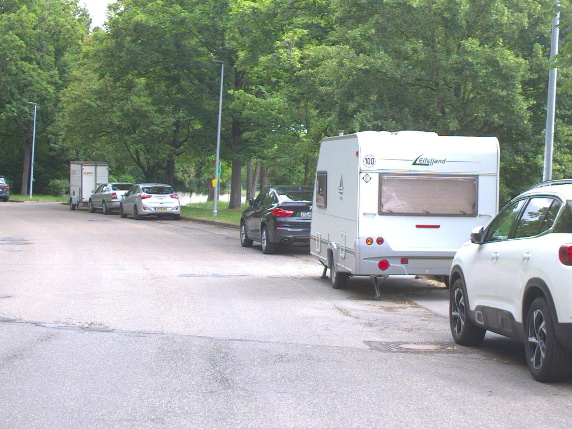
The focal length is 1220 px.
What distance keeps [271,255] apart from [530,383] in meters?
18.9

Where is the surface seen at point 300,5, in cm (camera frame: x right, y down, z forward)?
(43, -590, 3484)

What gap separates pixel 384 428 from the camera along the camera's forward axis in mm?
8312

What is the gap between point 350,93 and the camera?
27973 mm

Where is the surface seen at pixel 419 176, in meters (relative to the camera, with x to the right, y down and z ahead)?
(1.96, -0.56, 17.86)

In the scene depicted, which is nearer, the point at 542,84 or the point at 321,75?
the point at 542,84

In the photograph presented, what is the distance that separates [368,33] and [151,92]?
33.0 m

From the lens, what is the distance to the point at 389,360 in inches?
453

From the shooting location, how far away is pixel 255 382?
10072 millimetres

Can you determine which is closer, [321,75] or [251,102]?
[321,75]

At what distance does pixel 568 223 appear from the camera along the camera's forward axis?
10078mm

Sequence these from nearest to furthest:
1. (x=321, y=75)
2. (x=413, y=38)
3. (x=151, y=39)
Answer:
(x=413, y=38), (x=321, y=75), (x=151, y=39)

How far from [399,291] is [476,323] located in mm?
6862

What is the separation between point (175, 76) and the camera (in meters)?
52.8

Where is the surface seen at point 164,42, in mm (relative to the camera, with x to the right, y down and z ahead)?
(-4947, -6987, 50053)

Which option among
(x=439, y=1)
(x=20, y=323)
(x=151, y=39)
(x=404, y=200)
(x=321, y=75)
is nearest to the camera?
(x=20, y=323)

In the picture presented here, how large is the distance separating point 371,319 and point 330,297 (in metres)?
2.82

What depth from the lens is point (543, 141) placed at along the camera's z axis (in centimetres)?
2738

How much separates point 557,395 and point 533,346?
1250 mm

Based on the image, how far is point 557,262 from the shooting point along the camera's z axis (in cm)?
1000

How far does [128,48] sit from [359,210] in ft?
107

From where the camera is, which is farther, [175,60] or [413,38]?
[175,60]

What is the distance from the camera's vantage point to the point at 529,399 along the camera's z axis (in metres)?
9.42
